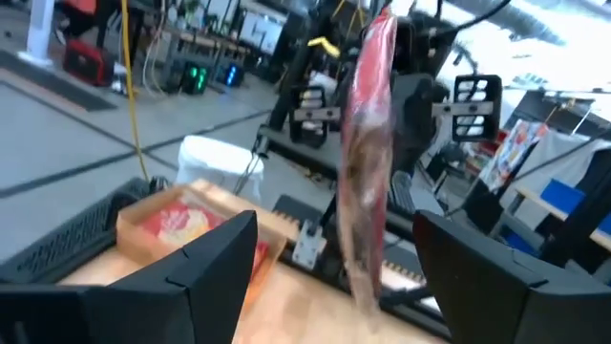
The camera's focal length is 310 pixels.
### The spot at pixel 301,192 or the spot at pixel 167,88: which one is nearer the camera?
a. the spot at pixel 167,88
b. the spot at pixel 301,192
b. the spot at pixel 301,192

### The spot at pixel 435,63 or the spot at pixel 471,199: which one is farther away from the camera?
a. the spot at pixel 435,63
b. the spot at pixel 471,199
b. the spot at pixel 471,199

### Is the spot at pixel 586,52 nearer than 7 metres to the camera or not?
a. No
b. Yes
b. Yes

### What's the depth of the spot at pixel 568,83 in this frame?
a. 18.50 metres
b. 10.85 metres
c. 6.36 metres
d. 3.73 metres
d. 3.73 metres

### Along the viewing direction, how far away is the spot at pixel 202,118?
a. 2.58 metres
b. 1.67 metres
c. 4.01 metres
c. 4.01 metres

